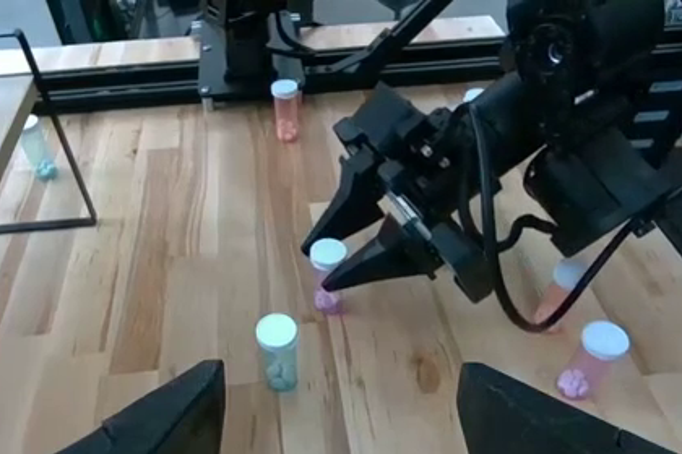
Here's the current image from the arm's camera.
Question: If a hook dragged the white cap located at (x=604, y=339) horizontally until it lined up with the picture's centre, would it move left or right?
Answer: left

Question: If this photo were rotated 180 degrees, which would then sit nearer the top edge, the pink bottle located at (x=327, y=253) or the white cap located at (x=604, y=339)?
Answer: the white cap

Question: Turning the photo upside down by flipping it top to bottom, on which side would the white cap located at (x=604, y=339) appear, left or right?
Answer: right

